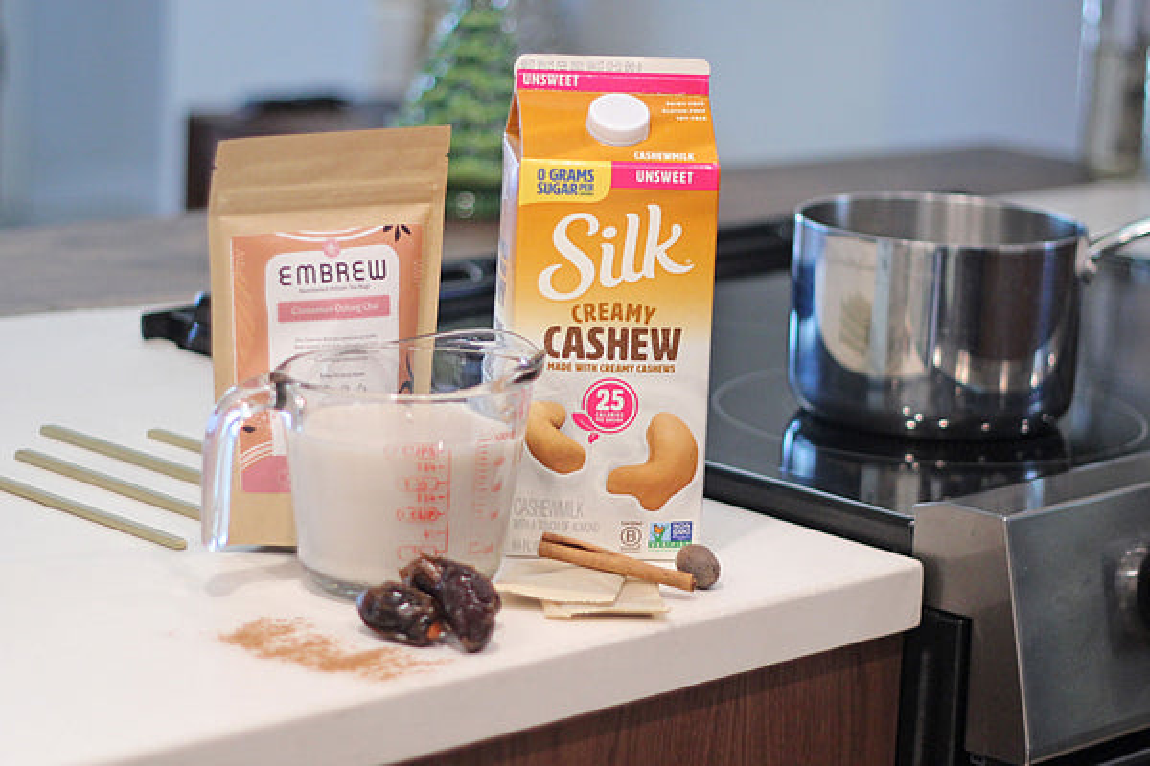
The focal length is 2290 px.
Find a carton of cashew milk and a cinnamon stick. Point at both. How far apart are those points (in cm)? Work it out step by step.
Carton of cashew milk: pixel (610, 293), depth ≈ 108.6 cm
Cinnamon stick: pixel (610, 562), depth ≈ 107.6 cm
Difference in the image plane ≈ 12.6 cm
Depth difference = 108.6 - 107.6 = 1.0 cm
Straight-line distance = √(difference in the image plane² + depth difference²) = √(12.6² + 1.0²) = 12.6 cm
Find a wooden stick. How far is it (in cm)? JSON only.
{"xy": [108, 483], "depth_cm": 118.5}
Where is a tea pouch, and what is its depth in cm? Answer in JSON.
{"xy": [317, 272], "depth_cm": 111.0}
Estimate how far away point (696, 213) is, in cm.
108.1
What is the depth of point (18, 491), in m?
1.169
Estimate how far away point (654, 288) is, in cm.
108.7
